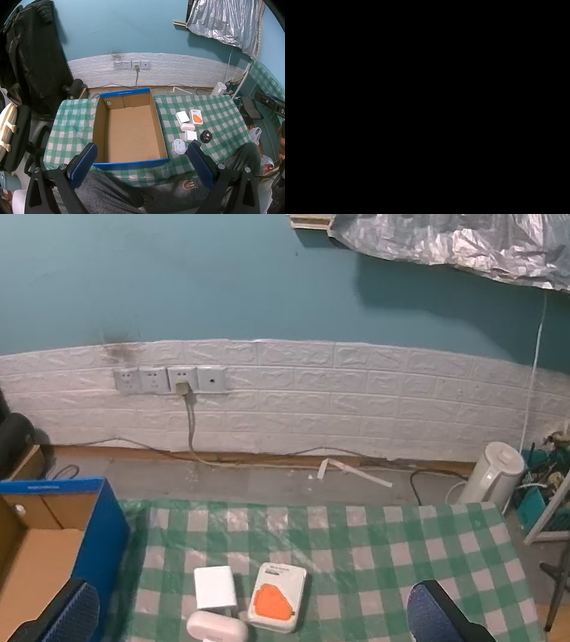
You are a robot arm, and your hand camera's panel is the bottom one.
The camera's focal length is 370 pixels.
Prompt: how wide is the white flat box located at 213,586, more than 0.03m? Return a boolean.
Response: true

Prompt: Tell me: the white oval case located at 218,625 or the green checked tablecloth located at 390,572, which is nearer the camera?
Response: The white oval case.

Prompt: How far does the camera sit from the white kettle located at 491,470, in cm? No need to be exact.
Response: Depth: 80cm.

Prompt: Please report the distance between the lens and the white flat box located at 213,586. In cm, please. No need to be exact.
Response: Roughly 47cm.

